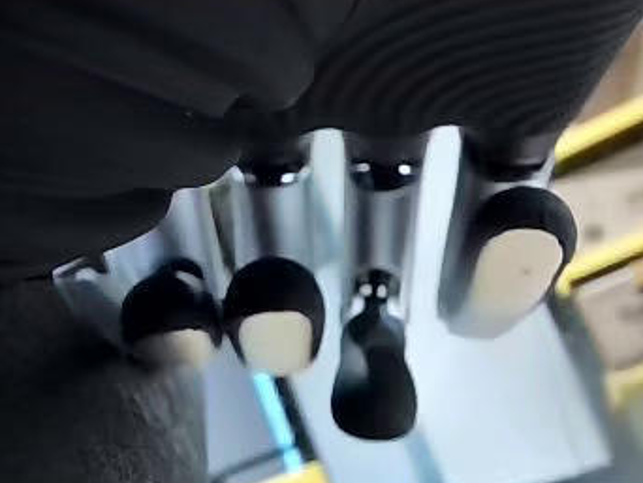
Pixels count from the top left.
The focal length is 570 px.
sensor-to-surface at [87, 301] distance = 0.101 metres
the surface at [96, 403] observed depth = 0.087 metres
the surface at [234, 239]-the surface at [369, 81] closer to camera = The surface at [369, 81]
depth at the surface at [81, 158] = 0.063 metres
